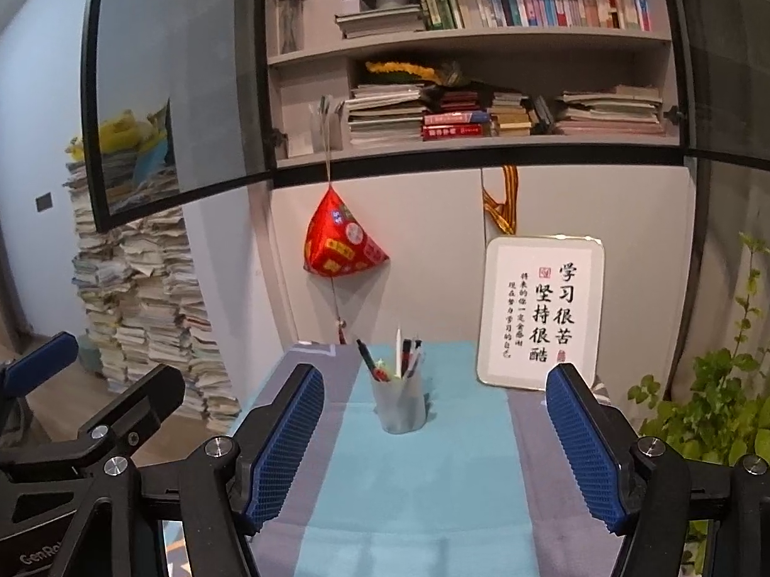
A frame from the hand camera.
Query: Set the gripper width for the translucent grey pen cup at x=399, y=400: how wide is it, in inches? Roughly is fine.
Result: Around 3 in.
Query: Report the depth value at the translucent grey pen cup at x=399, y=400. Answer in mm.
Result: Around 492 mm.
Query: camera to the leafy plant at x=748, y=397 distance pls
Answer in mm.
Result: Around 535 mm.
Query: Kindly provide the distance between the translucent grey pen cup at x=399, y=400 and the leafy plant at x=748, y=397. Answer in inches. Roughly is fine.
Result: Around 26 in.
